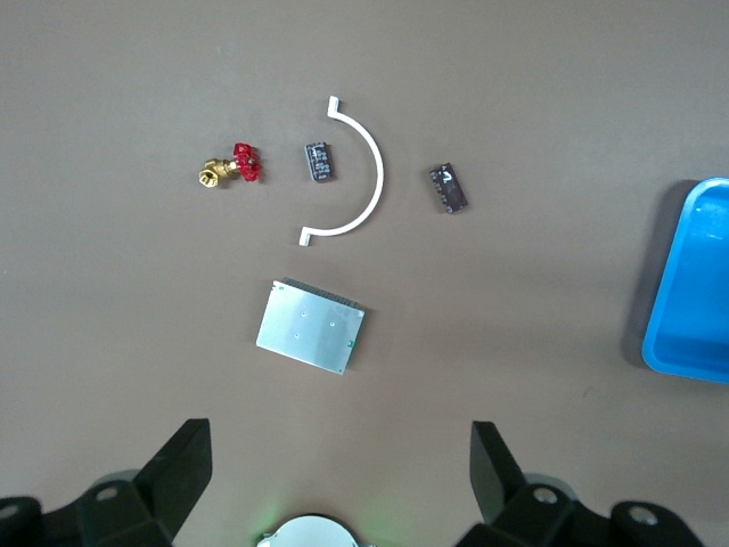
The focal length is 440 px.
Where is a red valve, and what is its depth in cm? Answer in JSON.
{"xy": [246, 158], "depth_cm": 56.3}
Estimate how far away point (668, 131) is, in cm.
56.7
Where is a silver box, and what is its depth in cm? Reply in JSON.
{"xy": [310, 325], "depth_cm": 60.9}
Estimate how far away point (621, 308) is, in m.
0.613
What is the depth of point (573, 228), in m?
0.597
